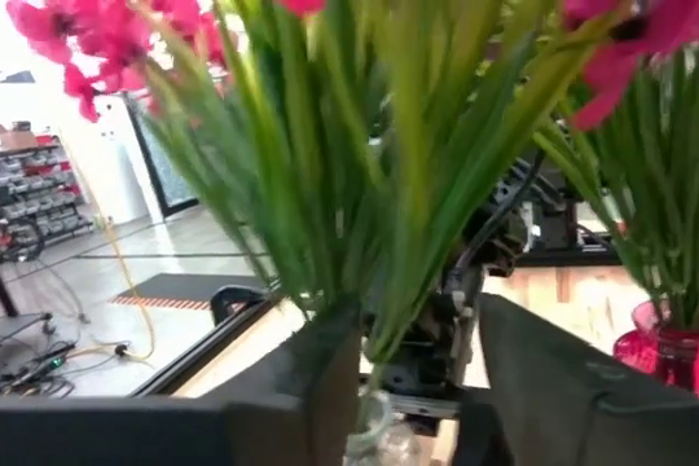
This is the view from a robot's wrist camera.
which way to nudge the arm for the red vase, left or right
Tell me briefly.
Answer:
For the red vase, it's right.
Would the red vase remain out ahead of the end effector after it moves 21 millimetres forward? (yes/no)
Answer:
Yes
